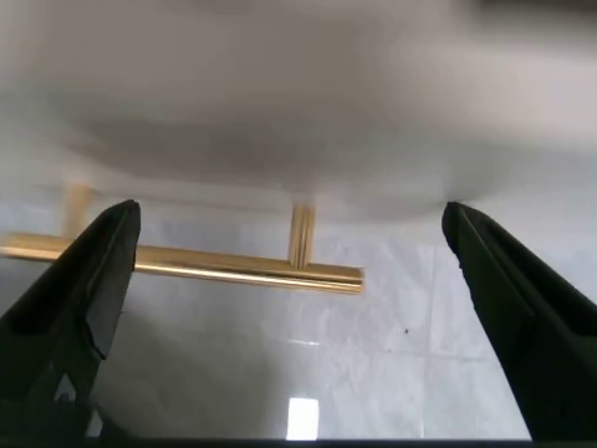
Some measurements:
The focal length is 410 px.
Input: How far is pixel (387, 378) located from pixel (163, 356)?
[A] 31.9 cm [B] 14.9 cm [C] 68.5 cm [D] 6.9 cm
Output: [A]
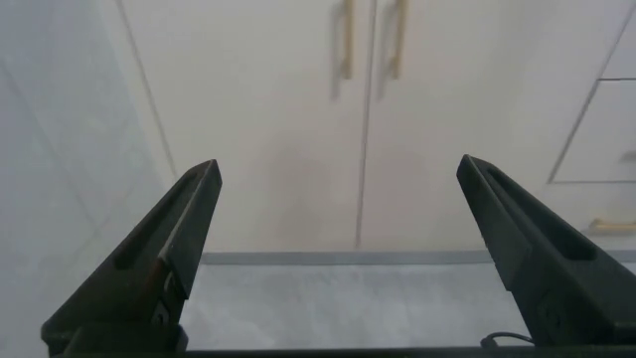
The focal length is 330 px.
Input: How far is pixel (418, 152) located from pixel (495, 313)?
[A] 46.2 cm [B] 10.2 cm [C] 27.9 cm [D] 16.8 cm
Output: [A]
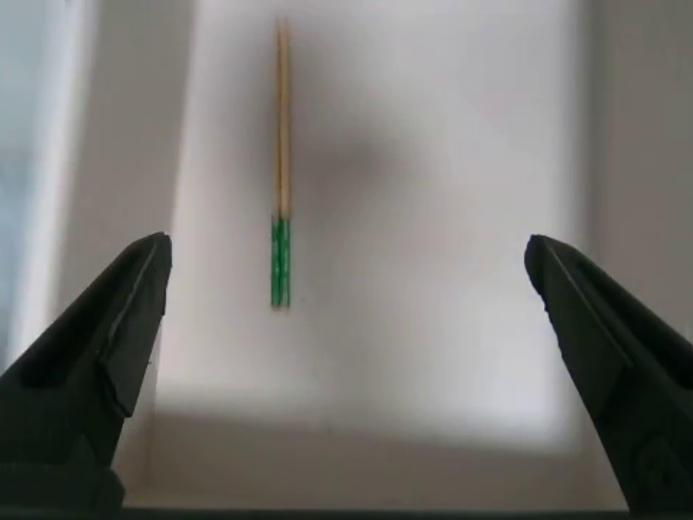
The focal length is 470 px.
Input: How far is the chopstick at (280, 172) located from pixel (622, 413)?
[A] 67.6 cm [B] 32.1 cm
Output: [B]
